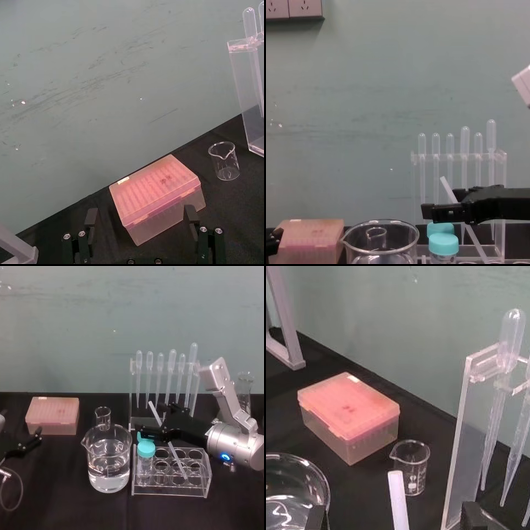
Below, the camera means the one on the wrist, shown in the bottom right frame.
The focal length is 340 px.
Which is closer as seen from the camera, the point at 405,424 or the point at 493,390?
the point at 493,390

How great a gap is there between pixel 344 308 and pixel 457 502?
87.6 cm

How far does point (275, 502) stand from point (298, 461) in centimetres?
4.4

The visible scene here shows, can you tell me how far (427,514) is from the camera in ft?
1.142

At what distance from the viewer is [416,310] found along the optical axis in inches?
32.97

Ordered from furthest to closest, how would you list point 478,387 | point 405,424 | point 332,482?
point 405,424, point 332,482, point 478,387

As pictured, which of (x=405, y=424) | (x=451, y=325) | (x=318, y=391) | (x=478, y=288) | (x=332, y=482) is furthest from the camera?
(x=451, y=325)

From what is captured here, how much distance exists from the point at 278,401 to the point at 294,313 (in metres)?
0.944

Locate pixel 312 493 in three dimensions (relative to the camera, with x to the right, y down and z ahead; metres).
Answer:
(-0.065, 0.073, 0.250)

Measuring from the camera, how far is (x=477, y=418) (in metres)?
0.260

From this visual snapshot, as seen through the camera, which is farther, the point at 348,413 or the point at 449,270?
the point at 449,270

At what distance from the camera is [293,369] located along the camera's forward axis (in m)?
0.602

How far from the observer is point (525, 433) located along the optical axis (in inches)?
9.35

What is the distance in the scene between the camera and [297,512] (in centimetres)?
25.9

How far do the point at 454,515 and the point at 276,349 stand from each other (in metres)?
0.477

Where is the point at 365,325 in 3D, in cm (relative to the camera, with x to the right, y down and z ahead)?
(-10.1, -22.2, 101.9)

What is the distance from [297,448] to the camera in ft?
1.396

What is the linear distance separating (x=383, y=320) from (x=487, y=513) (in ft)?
2.303

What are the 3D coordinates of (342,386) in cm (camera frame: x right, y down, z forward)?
(-7.5, -1.6, 45.2)

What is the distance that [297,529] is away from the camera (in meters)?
0.258

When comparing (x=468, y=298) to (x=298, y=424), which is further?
(x=468, y=298)

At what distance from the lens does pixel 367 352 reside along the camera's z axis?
41.99 inches

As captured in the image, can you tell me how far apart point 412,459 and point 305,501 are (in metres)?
0.148
